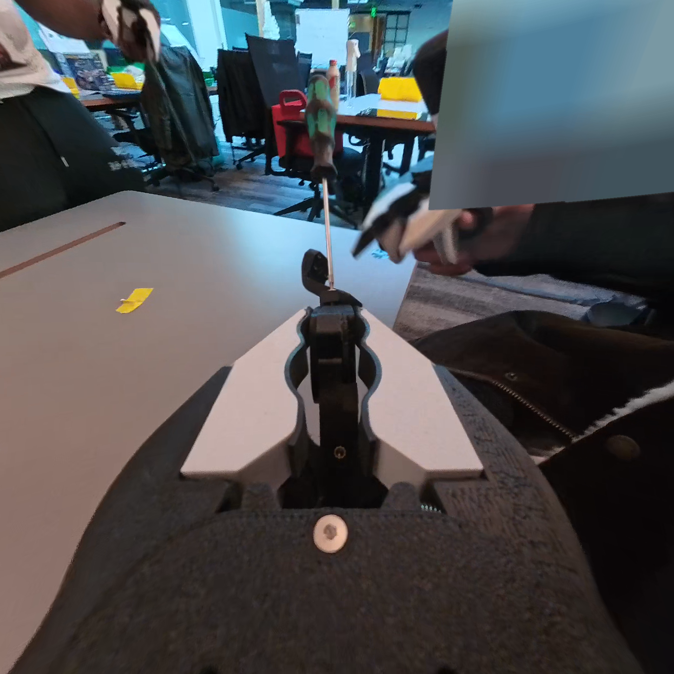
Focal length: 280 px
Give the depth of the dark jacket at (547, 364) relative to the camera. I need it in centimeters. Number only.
26.6

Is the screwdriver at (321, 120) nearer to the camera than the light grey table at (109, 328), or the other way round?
screwdriver

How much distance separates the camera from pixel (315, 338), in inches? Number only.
4.7

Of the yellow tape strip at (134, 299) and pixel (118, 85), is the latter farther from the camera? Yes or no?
Yes

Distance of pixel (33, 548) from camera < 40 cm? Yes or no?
Yes

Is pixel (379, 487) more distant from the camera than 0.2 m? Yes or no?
No

